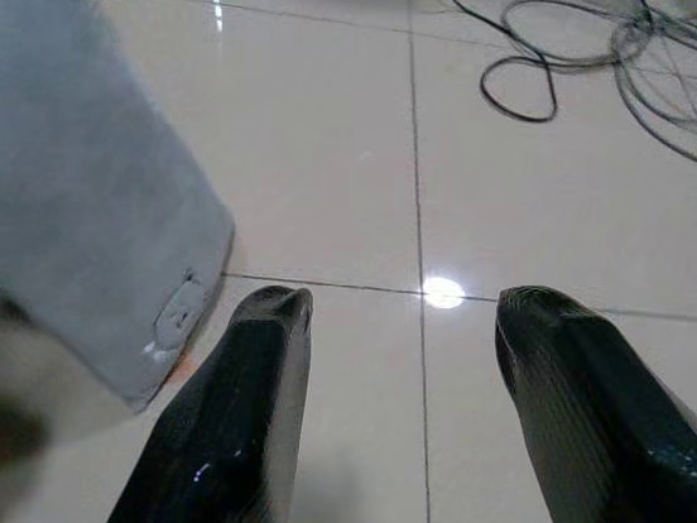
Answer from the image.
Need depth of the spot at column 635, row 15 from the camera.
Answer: 1045 millimetres
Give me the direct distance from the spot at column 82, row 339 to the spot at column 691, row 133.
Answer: 988 millimetres
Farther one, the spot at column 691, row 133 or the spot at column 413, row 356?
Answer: the spot at column 691, row 133
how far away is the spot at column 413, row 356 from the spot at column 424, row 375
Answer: 27 millimetres
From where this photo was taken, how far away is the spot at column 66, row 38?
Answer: 368 millimetres
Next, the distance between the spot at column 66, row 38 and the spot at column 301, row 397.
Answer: 384 millimetres
